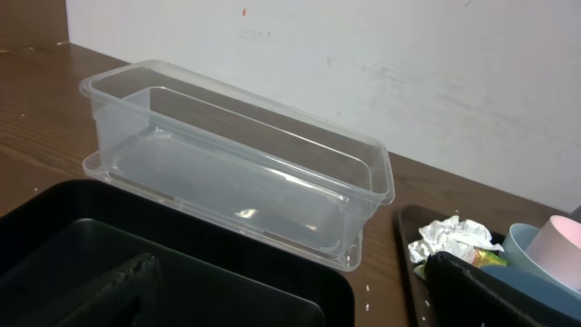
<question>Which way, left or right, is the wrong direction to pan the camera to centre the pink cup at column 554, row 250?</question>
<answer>Left</answer>
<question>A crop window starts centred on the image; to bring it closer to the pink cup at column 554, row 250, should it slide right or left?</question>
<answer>Right</answer>
